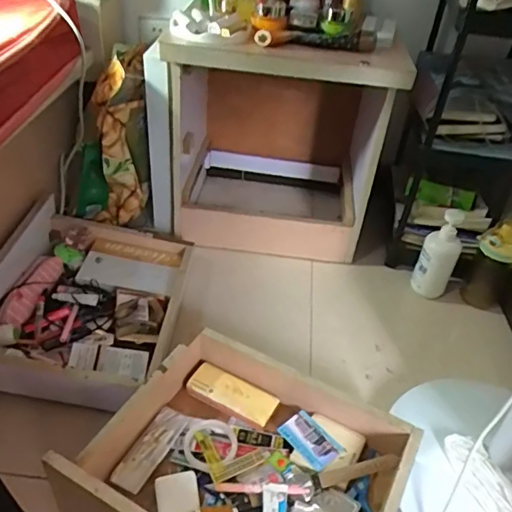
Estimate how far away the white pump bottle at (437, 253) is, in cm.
106.8
